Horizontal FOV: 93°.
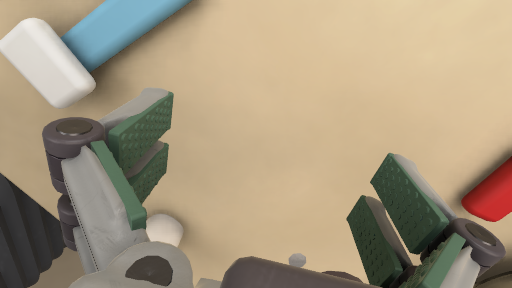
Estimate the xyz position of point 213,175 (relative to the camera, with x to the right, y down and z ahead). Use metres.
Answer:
(-0.059, 0.044, 0.340)

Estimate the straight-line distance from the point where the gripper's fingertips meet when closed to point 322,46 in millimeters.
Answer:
166

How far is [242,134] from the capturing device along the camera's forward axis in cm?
30.4

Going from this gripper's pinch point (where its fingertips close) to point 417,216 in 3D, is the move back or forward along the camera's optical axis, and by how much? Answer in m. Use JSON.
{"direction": "back", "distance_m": 0.039}

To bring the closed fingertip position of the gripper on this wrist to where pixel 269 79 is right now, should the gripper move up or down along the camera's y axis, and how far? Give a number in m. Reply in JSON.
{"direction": "up", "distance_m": 0.081}

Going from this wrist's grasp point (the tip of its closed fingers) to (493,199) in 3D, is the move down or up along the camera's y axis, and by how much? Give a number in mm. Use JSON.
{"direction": "down", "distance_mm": 54}

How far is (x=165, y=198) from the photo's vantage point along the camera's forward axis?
0.37 metres

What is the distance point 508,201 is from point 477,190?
0.093 feet

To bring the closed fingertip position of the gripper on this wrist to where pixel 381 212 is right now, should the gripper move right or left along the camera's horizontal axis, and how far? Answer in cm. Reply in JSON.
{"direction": "right", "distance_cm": 5.9}

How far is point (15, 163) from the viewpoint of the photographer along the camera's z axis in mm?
364

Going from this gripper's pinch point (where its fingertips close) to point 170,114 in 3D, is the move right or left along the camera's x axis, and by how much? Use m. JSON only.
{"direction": "left", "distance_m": 0.051}

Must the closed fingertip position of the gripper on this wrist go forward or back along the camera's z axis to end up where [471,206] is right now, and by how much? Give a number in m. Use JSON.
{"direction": "forward", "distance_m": 0.163}

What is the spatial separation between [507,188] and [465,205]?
4.6 cm

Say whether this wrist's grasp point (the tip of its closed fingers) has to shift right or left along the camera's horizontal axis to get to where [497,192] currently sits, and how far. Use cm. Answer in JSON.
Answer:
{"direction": "right", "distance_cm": 27.0}

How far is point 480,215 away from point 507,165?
0.07 m

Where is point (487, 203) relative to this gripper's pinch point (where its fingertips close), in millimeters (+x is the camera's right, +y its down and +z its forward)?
(265, 60, 153)

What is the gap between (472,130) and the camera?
0.900ft

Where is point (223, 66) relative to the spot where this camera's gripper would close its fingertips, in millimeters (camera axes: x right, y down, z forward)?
(-43, -94, 130)

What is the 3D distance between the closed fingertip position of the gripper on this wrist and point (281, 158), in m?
0.18

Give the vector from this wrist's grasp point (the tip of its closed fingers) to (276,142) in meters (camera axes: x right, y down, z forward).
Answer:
(0.018, -0.012, 0.170)
